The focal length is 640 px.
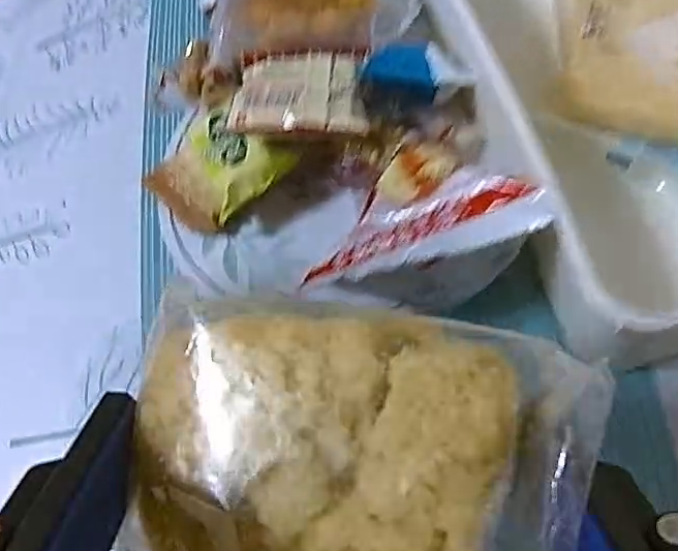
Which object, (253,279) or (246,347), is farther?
(253,279)

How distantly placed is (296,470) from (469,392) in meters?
0.031

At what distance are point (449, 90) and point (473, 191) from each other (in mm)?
99

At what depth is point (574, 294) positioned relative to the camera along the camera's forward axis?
21.3 cm

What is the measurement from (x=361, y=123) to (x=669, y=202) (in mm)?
155

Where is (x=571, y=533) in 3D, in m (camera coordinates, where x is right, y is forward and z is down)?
(0.038, 0.092, 0.042)

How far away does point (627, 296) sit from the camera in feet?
0.864

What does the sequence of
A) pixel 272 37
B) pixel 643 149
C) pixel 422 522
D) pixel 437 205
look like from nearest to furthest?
pixel 422 522, pixel 437 205, pixel 643 149, pixel 272 37

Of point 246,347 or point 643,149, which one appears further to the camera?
point 643,149

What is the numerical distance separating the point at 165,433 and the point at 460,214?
5.43 inches

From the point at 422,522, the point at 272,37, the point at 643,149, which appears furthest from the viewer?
the point at 272,37

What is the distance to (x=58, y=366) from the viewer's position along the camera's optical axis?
0.315m

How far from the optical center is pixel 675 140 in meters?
0.280

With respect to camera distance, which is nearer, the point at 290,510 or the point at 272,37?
the point at 290,510

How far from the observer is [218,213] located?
1.029ft

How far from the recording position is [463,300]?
25.4 cm

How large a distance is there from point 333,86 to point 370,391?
8.71 inches

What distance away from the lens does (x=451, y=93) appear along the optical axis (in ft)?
0.964

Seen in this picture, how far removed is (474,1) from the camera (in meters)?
0.358

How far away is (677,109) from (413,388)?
0.253 m

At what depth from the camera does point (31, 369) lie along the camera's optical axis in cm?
31.8

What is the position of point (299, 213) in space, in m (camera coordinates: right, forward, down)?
(-0.020, 0.323, -0.032)

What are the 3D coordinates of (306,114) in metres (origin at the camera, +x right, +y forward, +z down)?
(-0.014, 0.276, -0.072)
